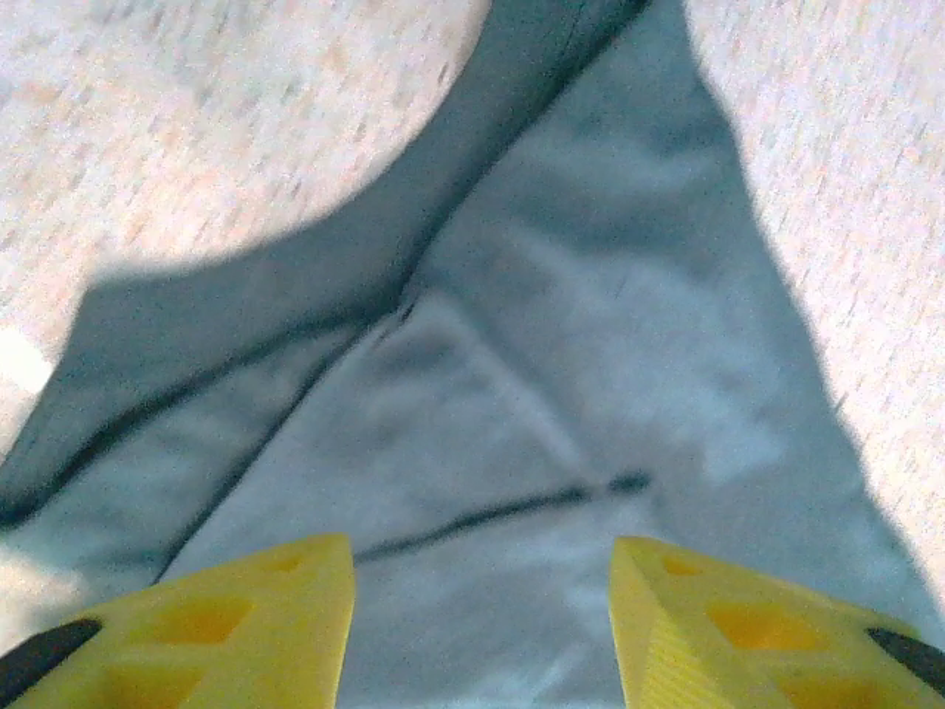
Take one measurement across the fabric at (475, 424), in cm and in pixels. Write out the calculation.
True size ~ 26.3 cm
Opposite edges: (81, 592), (786, 293)
Size in the image = sqrt((786 - 81)**2 + (592 - 293)**2) = 766 px
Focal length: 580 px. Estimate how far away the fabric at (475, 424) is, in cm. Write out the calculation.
Depth = focal length * true size / size in the image = 580 * 26.3 / 766 = 19.9 cm
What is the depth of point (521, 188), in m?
0.185
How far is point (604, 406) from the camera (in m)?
0.211
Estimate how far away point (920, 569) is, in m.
0.287
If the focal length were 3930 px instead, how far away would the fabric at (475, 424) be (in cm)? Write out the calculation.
Depth = focal length * true size / size in the image = 3930 * 26.3 / 766 = 134.9 cm
